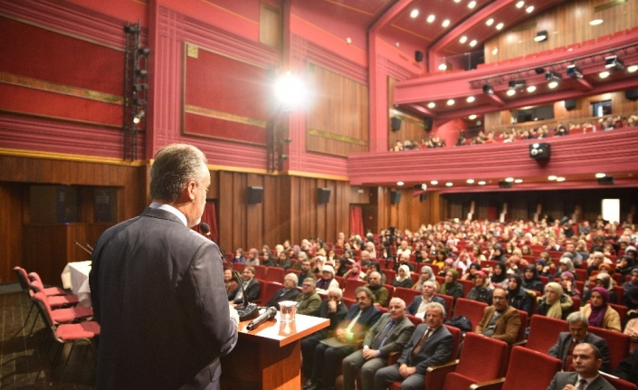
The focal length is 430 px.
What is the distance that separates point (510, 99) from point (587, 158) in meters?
6.63

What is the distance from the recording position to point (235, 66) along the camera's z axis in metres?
11.4

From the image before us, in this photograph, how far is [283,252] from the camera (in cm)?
945

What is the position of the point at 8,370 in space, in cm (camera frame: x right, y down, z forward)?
(-317, 179, 437)

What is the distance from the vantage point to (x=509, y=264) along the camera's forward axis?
7.29 metres

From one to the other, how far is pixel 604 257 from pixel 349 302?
15.4 feet

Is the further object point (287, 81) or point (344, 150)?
point (344, 150)

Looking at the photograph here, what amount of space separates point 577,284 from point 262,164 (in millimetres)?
8275

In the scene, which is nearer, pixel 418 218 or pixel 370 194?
pixel 370 194

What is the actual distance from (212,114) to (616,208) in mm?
16924

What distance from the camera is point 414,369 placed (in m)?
3.55

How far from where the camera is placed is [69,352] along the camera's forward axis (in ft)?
16.1

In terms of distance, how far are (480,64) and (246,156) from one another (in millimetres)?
10207

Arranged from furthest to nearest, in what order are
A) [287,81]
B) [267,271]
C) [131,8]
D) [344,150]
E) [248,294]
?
[344,150], [287,81], [131,8], [267,271], [248,294]

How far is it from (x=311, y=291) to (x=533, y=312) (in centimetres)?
263

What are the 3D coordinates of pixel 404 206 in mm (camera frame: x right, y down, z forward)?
(3468, 480, 17422)

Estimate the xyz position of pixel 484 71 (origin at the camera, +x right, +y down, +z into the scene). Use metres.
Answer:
(5.99, -4.48, 15.45)

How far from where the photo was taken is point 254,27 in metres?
12.0

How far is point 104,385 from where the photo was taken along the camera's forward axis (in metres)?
1.10

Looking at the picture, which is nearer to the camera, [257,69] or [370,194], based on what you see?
[257,69]

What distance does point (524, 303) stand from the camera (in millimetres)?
5086

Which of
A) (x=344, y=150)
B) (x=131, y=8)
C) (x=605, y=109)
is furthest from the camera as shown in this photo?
(x=605, y=109)

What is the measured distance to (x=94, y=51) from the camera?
350 inches
